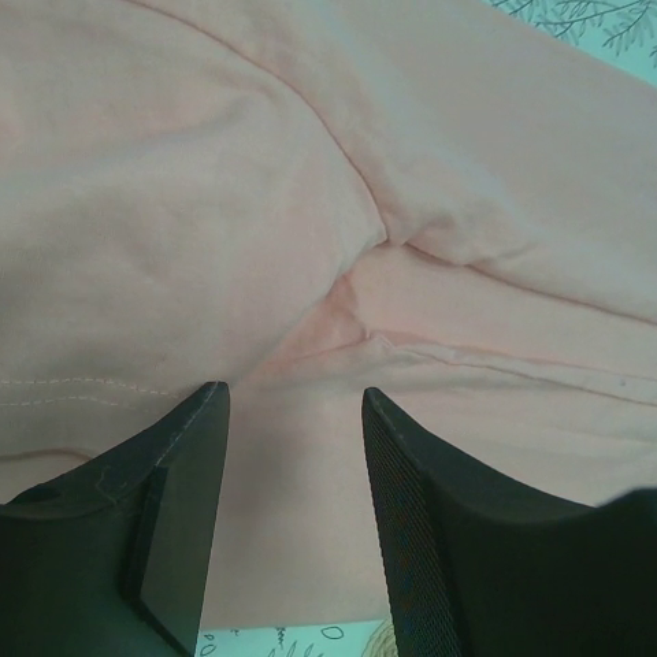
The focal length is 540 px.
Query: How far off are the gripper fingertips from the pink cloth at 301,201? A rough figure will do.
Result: I'd put it at 6 cm.
